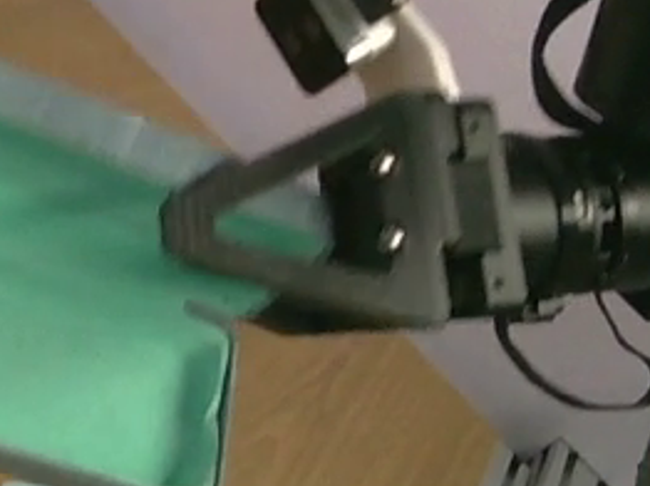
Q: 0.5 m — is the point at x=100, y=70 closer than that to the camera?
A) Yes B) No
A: B
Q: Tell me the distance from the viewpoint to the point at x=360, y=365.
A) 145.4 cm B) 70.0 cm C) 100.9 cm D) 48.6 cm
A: B
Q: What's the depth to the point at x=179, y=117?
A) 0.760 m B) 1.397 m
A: A
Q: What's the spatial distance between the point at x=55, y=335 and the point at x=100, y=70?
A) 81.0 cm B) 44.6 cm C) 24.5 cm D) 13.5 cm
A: B
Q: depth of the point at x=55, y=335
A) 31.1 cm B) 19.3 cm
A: A
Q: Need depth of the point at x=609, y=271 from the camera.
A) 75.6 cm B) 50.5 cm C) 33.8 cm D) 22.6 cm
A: C
